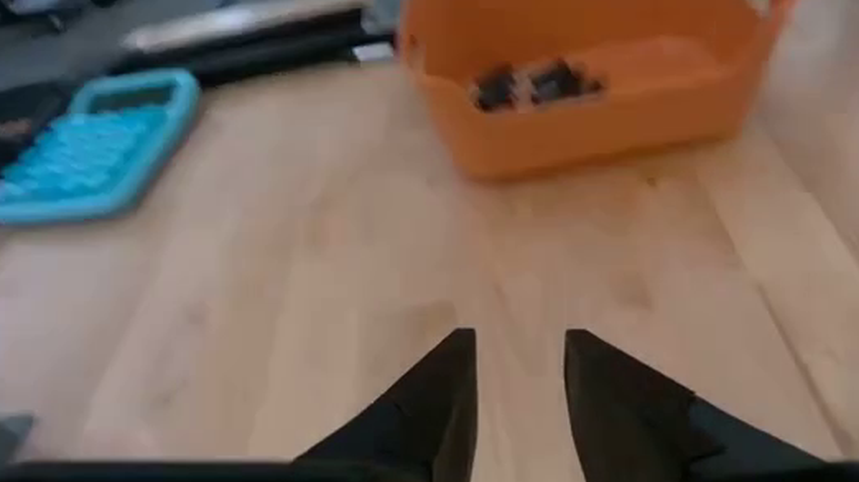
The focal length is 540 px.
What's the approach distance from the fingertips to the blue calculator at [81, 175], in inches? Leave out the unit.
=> 10.4
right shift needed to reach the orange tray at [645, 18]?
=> yes
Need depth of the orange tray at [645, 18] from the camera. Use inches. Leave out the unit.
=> 14.1
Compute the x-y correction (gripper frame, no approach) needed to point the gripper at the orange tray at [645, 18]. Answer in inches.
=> 3.9 to the right and 3.3 up
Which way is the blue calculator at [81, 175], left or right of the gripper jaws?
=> left
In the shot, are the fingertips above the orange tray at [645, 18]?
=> no
